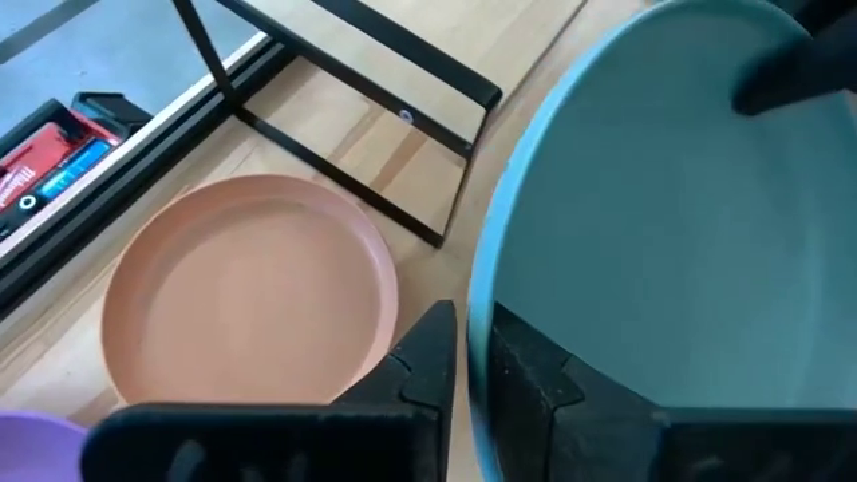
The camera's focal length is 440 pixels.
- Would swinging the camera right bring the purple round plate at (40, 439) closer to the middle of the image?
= no
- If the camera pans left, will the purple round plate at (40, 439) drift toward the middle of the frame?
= yes
